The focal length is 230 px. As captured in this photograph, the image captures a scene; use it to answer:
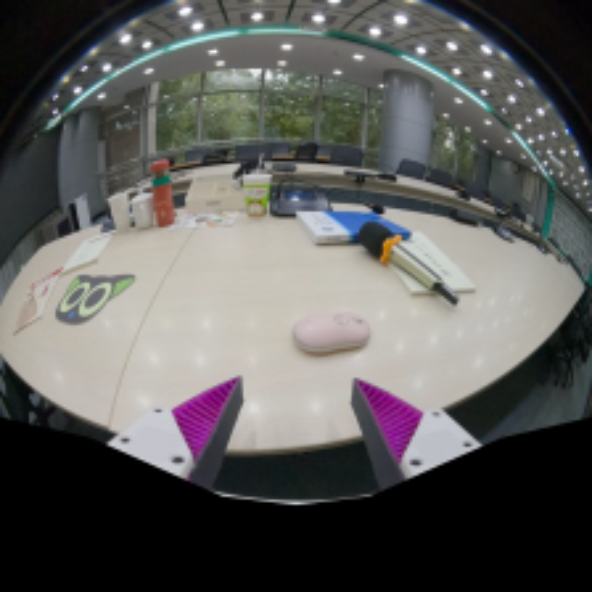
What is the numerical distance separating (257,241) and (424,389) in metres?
0.466

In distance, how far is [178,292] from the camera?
37.3 centimetres

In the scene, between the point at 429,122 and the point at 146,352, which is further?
the point at 429,122

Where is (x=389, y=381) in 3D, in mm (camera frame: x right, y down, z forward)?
(115, 107, 255)

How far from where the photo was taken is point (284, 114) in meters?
3.980

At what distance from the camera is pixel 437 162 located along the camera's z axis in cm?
462.1

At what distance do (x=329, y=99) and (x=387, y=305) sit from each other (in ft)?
18.950

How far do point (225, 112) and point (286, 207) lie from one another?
4967mm

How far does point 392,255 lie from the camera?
0.458 meters

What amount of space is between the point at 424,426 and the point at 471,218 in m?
1.349

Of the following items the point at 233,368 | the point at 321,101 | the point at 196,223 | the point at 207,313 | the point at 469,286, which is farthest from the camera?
the point at 321,101

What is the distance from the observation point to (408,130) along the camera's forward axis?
9.356 feet

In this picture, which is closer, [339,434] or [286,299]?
[339,434]

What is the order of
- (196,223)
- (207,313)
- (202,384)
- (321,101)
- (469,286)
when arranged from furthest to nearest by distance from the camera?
(321,101) → (196,223) → (469,286) → (207,313) → (202,384)

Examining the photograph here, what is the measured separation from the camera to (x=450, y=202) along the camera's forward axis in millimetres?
1876

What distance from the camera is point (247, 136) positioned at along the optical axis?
413.7 cm

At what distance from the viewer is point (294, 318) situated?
0.340 metres

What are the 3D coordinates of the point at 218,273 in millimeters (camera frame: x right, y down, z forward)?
(-151, -42, 427)

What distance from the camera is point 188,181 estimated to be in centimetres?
152.4

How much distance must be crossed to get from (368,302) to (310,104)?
18.387 ft

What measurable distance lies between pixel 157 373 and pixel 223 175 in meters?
0.768

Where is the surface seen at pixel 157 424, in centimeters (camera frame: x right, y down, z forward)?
(-6.4, 6.0, 7.9)

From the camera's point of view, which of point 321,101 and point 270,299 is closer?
point 270,299
